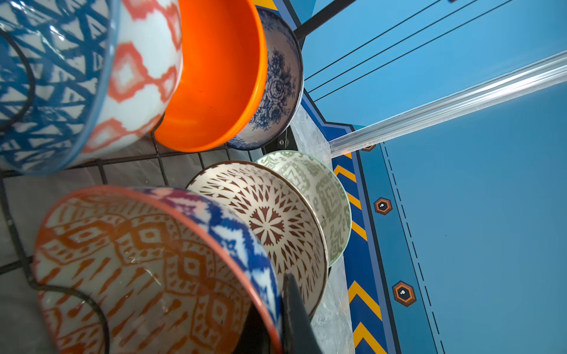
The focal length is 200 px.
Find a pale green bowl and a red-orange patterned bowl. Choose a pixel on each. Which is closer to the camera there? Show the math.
Pale green bowl: pixel (328, 196), depth: about 19.5 cm
Red-orange patterned bowl: pixel (147, 260), depth: about 11.8 cm
Compare the depths: 11.8 < 19.5
Answer: red-orange patterned bowl
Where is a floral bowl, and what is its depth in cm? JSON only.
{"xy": [276, 83], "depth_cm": 22.5}
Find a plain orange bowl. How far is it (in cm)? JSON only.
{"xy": [215, 77], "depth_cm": 15.2}
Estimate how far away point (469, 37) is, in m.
0.41
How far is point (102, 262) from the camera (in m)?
0.10
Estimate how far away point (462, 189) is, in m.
0.47
